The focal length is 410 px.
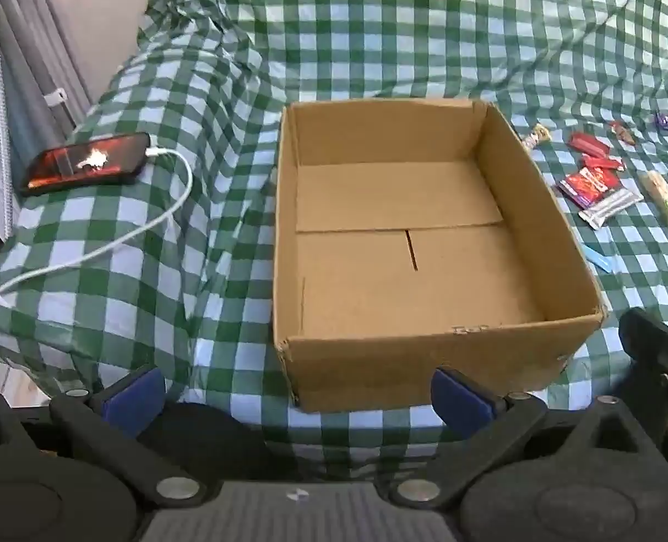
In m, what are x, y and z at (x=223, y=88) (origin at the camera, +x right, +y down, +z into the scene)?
(-0.180, -0.305, 0.618)

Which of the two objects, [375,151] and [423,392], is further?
[375,151]

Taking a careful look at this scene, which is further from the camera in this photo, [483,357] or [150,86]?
[150,86]

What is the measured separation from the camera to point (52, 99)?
0.667m

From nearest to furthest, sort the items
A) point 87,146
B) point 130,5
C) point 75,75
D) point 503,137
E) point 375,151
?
point 87,146 → point 503,137 → point 375,151 → point 130,5 → point 75,75

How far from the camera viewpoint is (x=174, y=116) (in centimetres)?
48.6

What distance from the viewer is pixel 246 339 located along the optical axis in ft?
1.443

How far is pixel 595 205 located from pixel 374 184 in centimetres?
35.4

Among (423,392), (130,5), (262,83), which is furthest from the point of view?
(130,5)

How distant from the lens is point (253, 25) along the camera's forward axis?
65.5 centimetres

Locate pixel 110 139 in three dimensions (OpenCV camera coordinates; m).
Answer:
(-0.256, -0.154, 0.407)

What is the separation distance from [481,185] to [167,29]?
0.651 m

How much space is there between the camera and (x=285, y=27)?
2.178 ft

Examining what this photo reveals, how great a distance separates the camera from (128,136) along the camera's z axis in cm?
41.0

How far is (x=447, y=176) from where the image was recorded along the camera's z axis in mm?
552

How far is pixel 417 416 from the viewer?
1.273 feet

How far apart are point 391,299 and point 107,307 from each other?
282 millimetres

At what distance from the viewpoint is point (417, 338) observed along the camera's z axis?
0.945ft

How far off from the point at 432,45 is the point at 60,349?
756 millimetres

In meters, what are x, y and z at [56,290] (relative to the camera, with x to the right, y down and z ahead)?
(-0.237, 0.017, 0.294)

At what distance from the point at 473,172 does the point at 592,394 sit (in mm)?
341

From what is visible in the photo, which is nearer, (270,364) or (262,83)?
(270,364)

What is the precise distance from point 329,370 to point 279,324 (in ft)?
0.176
